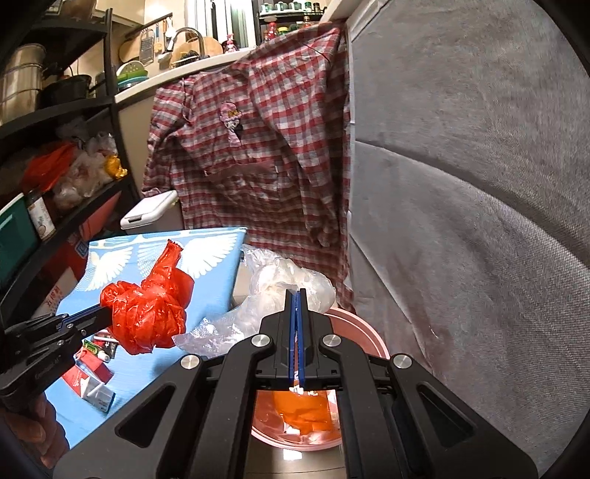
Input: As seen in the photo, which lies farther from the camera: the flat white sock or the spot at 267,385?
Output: not in frame
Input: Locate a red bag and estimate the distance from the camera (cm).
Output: 147,317, 15.7 cm
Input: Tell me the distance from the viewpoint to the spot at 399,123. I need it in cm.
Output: 21.6
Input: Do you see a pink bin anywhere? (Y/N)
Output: Y
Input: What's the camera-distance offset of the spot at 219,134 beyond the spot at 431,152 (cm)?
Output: 50.4
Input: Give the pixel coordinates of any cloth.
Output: 206,254
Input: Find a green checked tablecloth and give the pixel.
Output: not found
